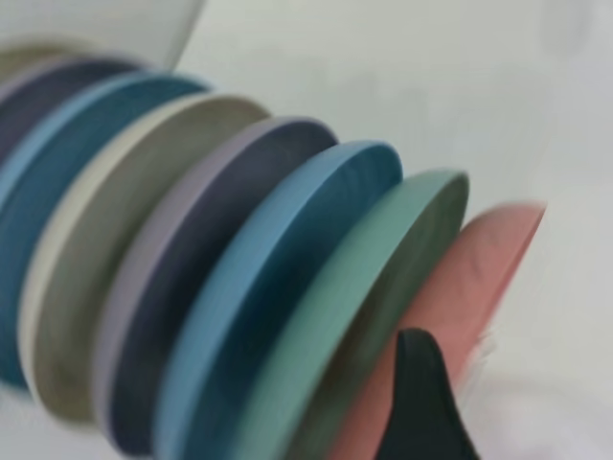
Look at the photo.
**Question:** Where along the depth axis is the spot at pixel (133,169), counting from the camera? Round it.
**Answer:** 25 centimetres

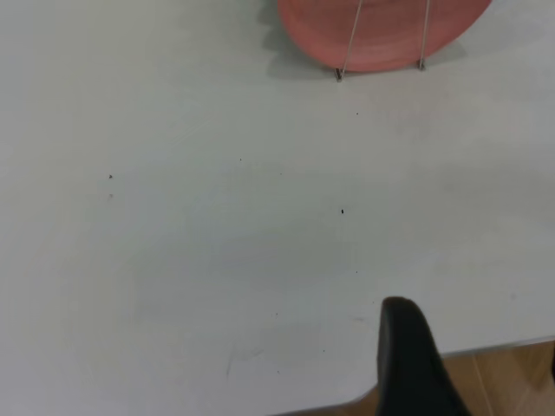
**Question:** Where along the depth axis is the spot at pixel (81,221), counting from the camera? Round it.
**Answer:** 48 centimetres

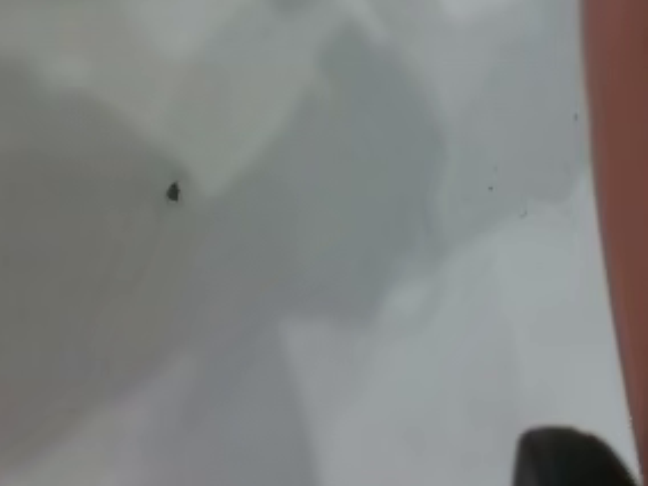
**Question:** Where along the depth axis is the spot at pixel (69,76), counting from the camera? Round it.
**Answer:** 33 centimetres

